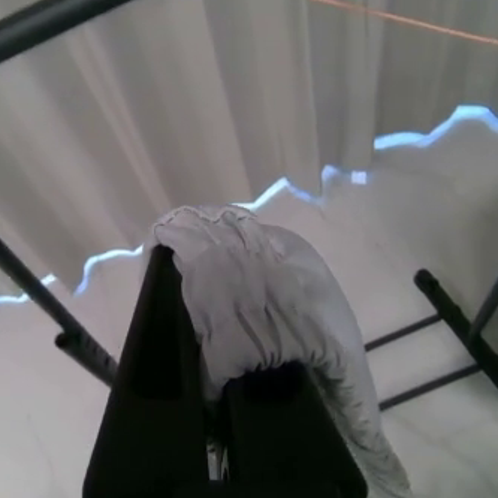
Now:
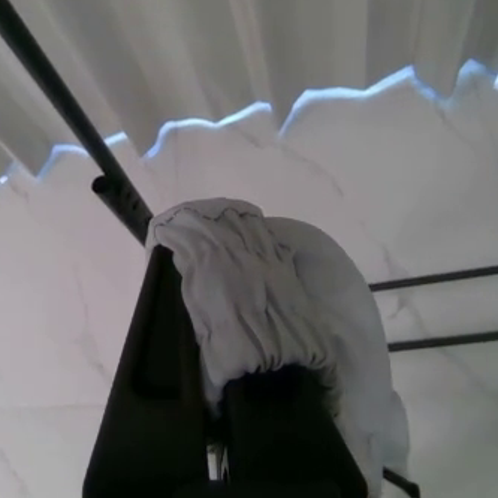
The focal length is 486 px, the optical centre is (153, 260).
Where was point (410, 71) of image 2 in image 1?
[284, 181]
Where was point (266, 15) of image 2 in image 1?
[159, 160]
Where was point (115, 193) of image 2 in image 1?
[76, 344]
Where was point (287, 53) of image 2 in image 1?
[183, 184]
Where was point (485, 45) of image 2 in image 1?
[334, 149]
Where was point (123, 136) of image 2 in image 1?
[52, 278]
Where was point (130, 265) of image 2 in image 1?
[83, 401]
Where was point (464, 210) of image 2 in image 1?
[362, 285]
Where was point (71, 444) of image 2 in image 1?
out of view
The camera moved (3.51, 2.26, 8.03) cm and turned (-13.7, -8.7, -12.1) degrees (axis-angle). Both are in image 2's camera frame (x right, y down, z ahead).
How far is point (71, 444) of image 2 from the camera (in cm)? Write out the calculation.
In image 1: out of view, so can't triangulate
Depth ≈ 122.8 cm
